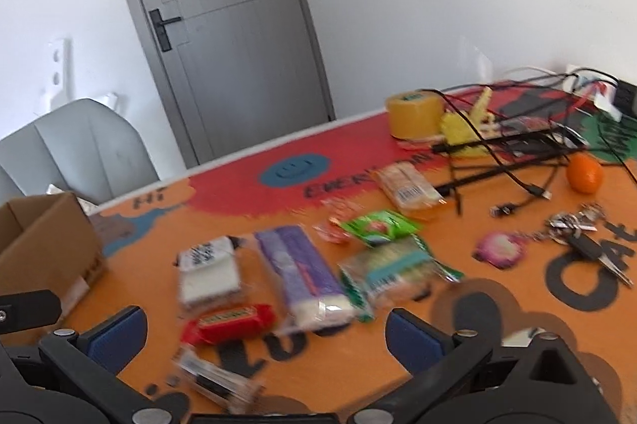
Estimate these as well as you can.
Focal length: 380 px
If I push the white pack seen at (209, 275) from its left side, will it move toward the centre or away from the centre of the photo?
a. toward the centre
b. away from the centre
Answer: a
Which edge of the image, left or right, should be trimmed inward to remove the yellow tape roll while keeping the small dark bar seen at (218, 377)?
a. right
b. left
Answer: a
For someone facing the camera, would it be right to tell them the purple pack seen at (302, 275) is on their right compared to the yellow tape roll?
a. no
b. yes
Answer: b
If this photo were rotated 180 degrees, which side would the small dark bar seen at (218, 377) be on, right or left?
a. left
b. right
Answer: b
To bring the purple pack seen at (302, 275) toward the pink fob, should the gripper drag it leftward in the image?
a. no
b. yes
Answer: a
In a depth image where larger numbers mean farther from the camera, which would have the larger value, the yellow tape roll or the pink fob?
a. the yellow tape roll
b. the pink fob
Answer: a
